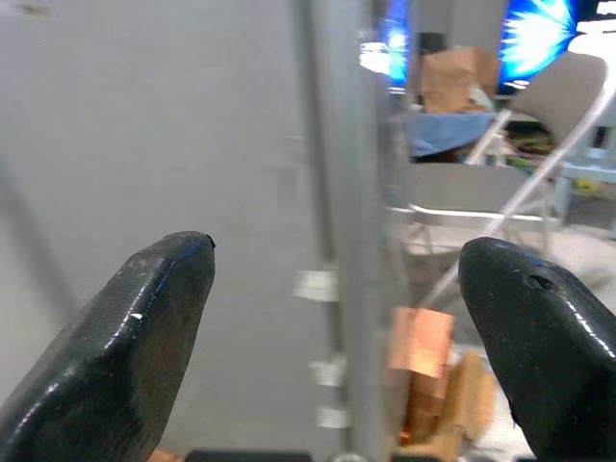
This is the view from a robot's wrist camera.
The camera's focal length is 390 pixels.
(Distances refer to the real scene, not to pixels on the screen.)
Question: need distance pixel (279, 134) to pixel (227, 20)
Tell me briefly.
Answer: Approximately 0.086 meters.

Question: How far are pixel (235, 152) and pixel (189, 32) from each other? Tell me briefly.
Answer: 0.095 meters or so.

Question: Roughly how far is pixel (555, 271) from pixel (416, 339) in the actual scene? Tell me briefly.
Answer: roughly 0.846 meters

Question: Give the depth of pixel (235, 152) relative to the camera. Tell me briefly.
Answer: Estimated at 0.327 meters.

